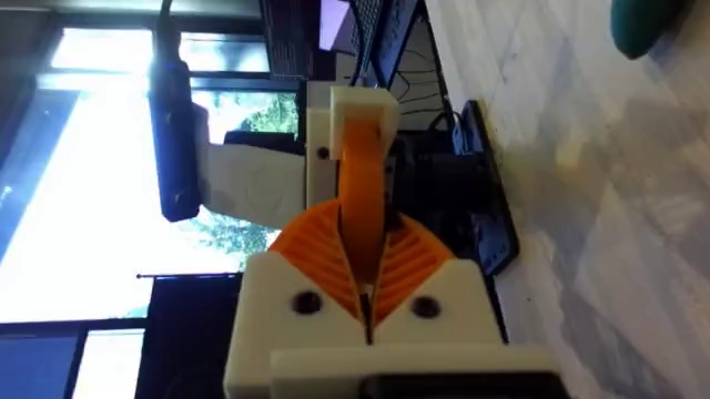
Between the point at (34, 48) and the point at (50, 265), which is further from where the shot was taken?
The point at (34, 48).
Between the point at (411, 303) and the point at (92, 181), which is further from where the shot was taken?
The point at (92, 181).
Between the point at (450, 323) and the point at (617, 59), which is further from where the shot was taken?
The point at (617, 59).
What's the distance between the point at (450, 323) and the point at (107, 246)?
8.5 ft.
